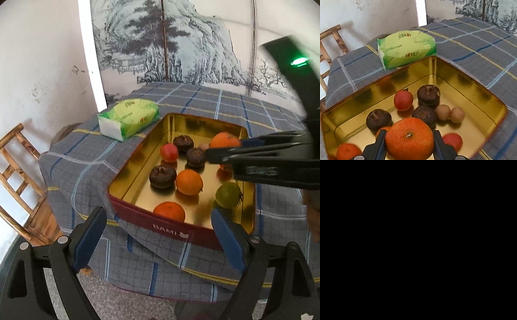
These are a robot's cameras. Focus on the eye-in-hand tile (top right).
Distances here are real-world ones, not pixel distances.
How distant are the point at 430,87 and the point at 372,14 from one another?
2.875 ft

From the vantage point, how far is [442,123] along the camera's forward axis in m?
0.205

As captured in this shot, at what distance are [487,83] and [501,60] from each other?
0.129 meters

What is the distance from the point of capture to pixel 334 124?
0.191 metres

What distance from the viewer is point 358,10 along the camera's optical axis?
0.784m

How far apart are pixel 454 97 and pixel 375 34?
901mm

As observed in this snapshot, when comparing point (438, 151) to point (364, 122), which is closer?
point (438, 151)

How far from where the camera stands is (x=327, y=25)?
2.301 feet

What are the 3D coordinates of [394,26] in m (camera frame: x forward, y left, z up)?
(1.022, 0.183, 0.436)

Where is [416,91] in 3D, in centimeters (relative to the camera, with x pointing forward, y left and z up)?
(25.9, 0.4, -2.3)

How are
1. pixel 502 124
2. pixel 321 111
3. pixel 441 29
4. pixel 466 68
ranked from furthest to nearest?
pixel 321 111 > pixel 441 29 > pixel 466 68 > pixel 502 124

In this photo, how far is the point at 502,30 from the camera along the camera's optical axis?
0.537 meters

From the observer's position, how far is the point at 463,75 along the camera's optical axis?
22.2 centimetres

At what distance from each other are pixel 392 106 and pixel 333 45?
806 millimetres

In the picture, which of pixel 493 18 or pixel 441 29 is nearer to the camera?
pixel 441 29

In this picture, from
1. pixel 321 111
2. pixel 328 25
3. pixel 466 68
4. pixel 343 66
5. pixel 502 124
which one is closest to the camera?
pixel 502 124

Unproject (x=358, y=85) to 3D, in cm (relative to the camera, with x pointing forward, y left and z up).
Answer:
(26.2, 12.5, -0.9)

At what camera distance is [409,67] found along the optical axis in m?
0.244

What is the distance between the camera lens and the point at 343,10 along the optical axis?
72.1cm

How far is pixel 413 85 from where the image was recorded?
10.65 inches

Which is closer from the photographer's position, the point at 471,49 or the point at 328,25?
the point at 471,49

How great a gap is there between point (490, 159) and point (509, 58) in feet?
1.043

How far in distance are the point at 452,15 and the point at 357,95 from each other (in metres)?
0.866
